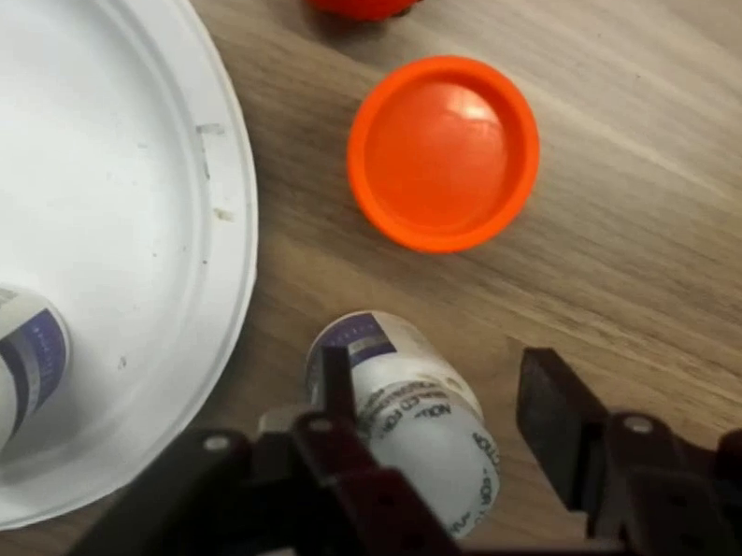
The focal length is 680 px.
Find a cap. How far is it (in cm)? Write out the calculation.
Position in the image: (436, 465)
Edges: (394, 403), (493, 502)
Apparent size = √((493 − 394)² + (502 − 403)²) = 140 px
Physical size ≈ 3.5 cm
Distance = focal length × physical size / apparent size = 680 × 3.5 / 140 = 17.0 cm
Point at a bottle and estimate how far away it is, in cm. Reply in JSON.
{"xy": [422, 404], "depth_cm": 16.3}
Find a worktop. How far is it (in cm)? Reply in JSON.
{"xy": [722, 265], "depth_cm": 24.7}
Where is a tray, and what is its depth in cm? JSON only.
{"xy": [107, 180], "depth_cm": 23.0}
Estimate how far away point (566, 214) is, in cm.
24.2
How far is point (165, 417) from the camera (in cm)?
22.9
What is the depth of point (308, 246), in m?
0.240
